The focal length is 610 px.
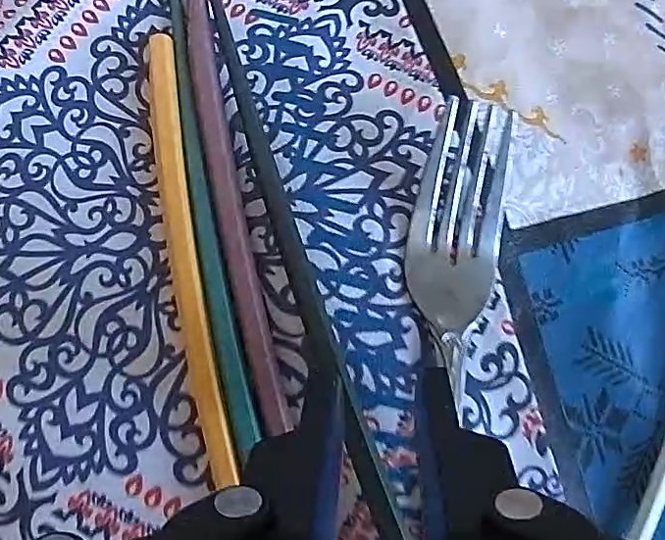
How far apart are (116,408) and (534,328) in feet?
0.351

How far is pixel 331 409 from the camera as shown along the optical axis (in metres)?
0.104

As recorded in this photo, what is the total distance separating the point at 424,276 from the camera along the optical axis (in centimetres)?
14.7

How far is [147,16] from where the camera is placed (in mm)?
156

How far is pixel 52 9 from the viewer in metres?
0.148

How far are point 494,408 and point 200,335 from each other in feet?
0.245

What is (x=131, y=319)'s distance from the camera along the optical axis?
0.137m

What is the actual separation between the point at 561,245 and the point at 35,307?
0.139 meters

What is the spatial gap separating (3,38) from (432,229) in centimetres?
13.1

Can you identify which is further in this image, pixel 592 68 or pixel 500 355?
pixel 592 68

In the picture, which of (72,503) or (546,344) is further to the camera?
(546,344)

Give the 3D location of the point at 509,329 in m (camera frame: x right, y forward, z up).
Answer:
(0.046, 0.152, -0.016)

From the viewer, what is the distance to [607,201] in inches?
6.53

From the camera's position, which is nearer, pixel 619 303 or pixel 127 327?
pixel 127 327

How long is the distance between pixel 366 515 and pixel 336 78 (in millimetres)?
113

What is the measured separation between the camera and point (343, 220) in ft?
0.484

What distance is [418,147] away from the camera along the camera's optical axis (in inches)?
6.13

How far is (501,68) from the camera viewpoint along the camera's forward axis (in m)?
0.168

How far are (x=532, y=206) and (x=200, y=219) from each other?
0.089 m

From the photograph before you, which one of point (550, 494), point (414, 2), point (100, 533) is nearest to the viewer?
point (100, 533)

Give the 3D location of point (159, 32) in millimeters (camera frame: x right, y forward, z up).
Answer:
(-50, 155, 66)

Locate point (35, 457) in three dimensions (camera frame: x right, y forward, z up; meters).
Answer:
(-0.070, 0.125, -0.045)

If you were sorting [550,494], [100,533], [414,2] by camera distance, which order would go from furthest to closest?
1. [414,2]
2. [550,494]
3. [100,533]
